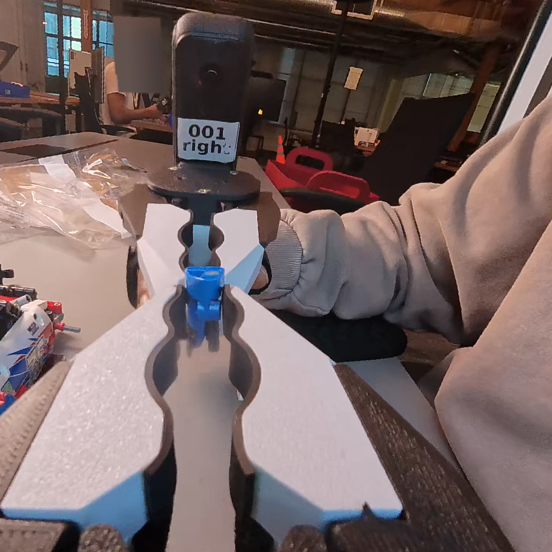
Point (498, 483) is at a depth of 9.8 in.
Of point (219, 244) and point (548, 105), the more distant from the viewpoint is point (548, 105).
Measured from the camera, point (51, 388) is 3.0 in away.
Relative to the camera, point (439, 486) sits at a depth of 2.8 in.
